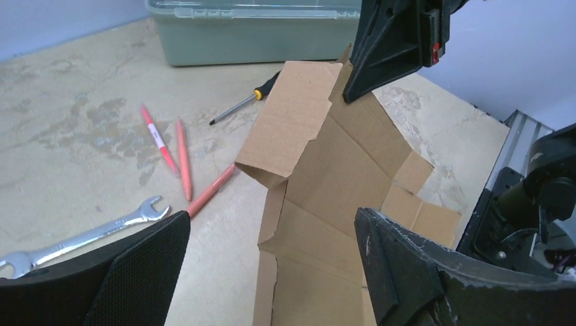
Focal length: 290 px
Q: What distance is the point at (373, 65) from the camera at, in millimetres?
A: 264 mm
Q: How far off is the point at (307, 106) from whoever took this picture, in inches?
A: 7.5 in
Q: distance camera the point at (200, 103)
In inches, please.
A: 18.8 in
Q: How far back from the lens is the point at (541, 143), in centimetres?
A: 36.7 cm
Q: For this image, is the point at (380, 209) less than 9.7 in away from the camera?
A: No
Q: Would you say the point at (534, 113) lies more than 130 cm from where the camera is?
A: No
